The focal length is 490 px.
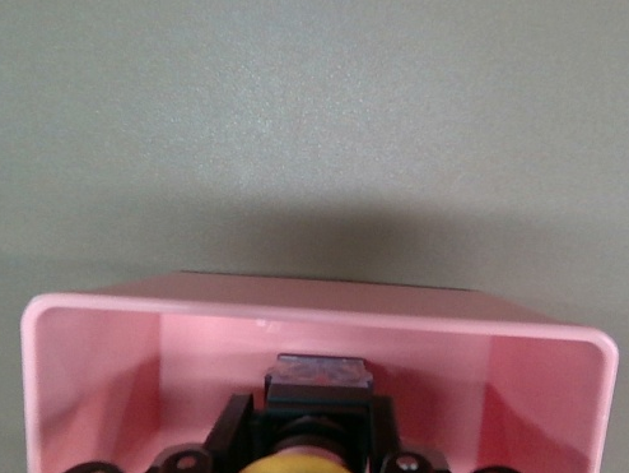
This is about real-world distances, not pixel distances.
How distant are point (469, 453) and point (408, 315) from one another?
100mm

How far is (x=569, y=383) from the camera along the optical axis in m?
0.133

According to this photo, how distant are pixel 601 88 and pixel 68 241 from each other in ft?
0.676

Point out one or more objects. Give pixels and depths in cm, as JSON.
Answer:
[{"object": "pink bin", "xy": [88, 360], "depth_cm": 14.1}, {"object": "pink box", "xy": [546, 409], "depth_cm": 14.4}]

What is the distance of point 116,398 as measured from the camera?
0.158m

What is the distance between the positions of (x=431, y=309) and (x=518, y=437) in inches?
2.51

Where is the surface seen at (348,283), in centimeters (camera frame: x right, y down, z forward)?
(1.3, 1.8, 18.5)

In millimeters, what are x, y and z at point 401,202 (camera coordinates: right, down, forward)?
(33, -13, 183)

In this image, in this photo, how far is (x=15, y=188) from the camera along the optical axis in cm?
18.9

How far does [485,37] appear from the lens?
175 millimetres

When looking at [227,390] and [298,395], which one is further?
[227,390]

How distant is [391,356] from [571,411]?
2.76 inches

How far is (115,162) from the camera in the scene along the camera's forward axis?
0.610 ft

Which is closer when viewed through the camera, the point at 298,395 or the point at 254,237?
the point at 298,395

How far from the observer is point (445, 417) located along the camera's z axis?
0.624 ft

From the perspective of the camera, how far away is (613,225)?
18.0 cm

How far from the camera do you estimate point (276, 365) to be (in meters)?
0.177

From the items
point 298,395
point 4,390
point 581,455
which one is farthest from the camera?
point 4,390
